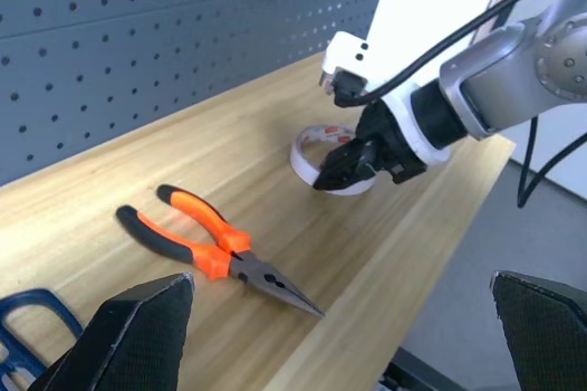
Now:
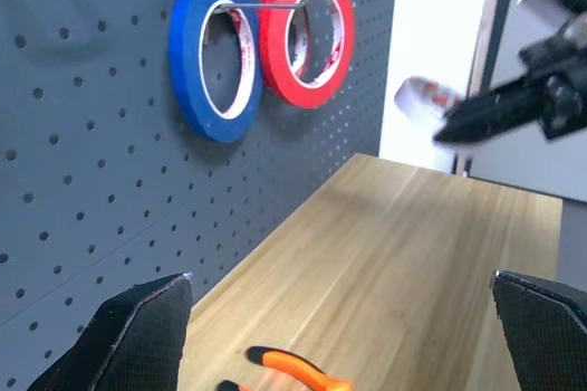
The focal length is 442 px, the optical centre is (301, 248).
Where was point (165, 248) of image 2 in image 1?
[92, 58]
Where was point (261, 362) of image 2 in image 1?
[169, 201]
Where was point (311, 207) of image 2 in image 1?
[270, 82]
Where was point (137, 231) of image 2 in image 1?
[59, 23]
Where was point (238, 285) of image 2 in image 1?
[170, 131]
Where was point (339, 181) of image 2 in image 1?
[308, 67]
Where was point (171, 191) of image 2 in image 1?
out of view
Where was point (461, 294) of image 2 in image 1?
[387, 196]
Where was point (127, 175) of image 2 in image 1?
out of view
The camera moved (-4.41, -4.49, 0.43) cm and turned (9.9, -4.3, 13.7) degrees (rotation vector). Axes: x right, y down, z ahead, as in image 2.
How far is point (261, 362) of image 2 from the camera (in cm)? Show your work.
In image 1: (169, 201)
Lens distortion: small
With the camera's turn undone = (169, 201) rotated by (-9.9, 4.3, -13.7) degrees = (206, 305)
Parallax in y = 305 - 362 = -57 px
Pixels from centre = 305 - 248 = 57 px
Depth = (focal length · move down - pixels from centre · move ahead) / parallax = (442 · (-4.49) - 57 · 0.43) / (-57) = (-1984.58 - 24.51) / (-57) = -2009.09 / (-57) = 35.2 cm
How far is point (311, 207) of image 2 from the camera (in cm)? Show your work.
In image 1: (270, 82)
Lens distortion: small
With the camera's turn undone = (270, 82) rotated by (-9.9, 4.3, -13.7) degrees = (276, 172)
Parallax in x = 276 - 311 = -35 px
Pixels from centre = 276 - 301 = -25 px
Depth = (focal length · move right - pixels from centre · move ahead) / parallax = (442 · (-4.41) - (-25) · 0.43) / (-35) = (-1949.22 - (-10.75)) / (-35) = -1938.47 / (-35) = 55.4 cm
